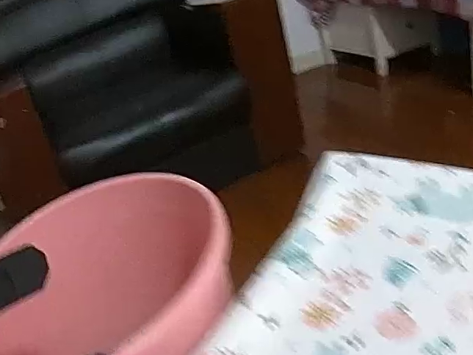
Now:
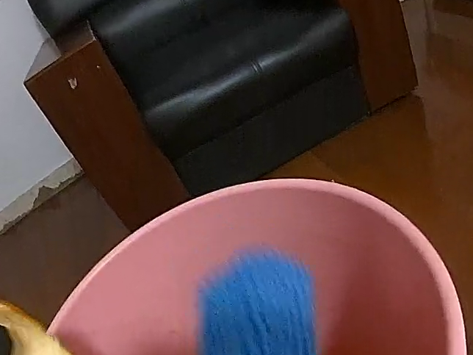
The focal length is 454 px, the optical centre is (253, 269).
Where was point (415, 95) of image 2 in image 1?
[301, 153]
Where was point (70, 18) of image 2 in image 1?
[5, 64]
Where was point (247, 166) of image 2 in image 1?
hidden
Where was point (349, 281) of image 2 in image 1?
[182, 246]
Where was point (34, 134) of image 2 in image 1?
out of view
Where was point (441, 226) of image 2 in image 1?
hidden
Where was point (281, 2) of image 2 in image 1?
[189, 66]
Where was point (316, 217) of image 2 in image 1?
[158, 197]
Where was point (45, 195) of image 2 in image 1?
out of view
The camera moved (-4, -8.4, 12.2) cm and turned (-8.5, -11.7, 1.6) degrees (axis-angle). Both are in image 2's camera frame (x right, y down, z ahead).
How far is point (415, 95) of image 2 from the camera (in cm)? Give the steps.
Match in image 1: (301, 153)
Lens distortion: too large to triangulate
Depth by eye ≈ 118.7 cm
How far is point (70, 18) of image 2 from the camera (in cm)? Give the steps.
Match in image 1: (5, 64)
Lens distortion: too large to triangulate
Depth by eye ≈ 116.2 cm
